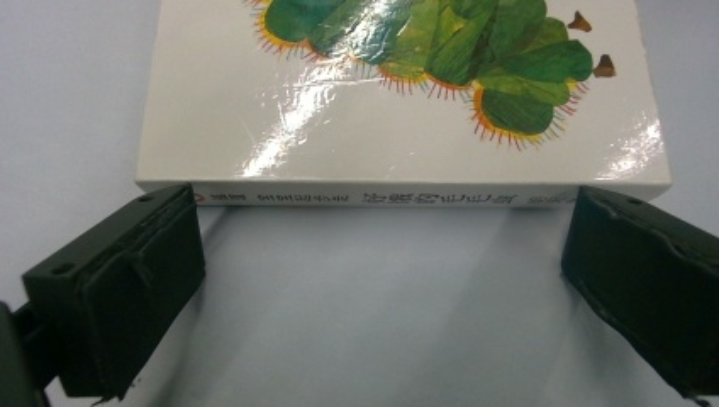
camera-to-spot at pixel column 472, row 358 distance: 3.6 in
distance the spot at pixel column 255, row 85 to the spot at pixel column 472, row 358: 3.4 in
dist the spot at pixel column 579, row 172 to the spot at pixel column 385, row 72: 2.1 in
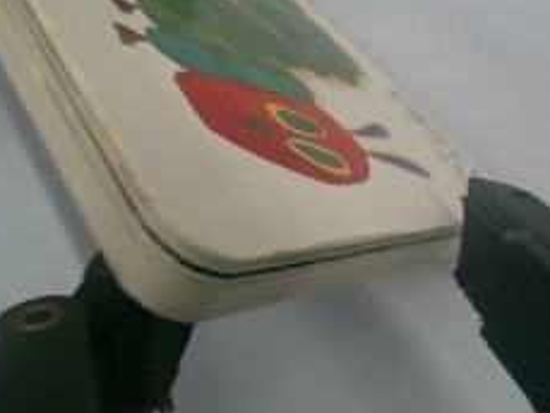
camera-to-spot at pixel column 214, row 294 distance: 2.8 in
distance the spot at pixel column 500, row 99 to the spot at pixel column 435, row 30: 1.5 in
dist the spot at pixel column 214, row 294 to the spot at pixel column 536, row 298: 1.8 in
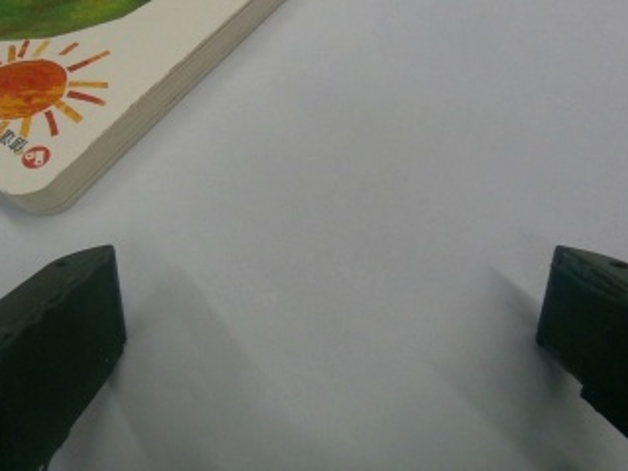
camera-to-spot at pixel column 552, row 362 distance: 3.5 in
distance the spot at pixel column 181, row 97 to the spot at pixel column 471, row 309: 3.9 in
dist the spot at pixel column 201, row 122 to the spot at pixel column 552, row 362: 4.1 in
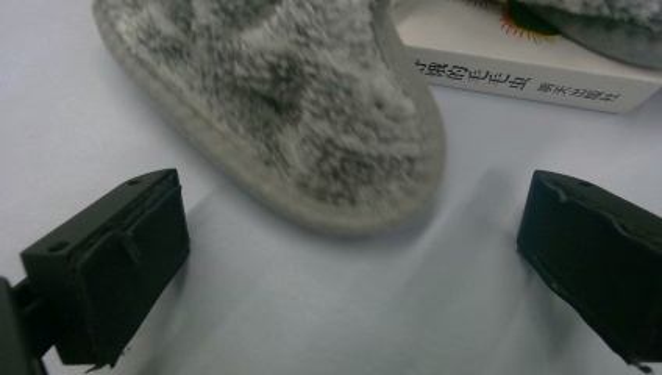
camera-to-spot at pixel column 575, row 135 distance: 4.8 in
distance the spot at pixel column 620, row 211 to the spot at pixel column 39, row 194: 6.1 in
dist the spot at pixel column 575, row 135 to the spot at pixel column 300, row 72: 4.0 in
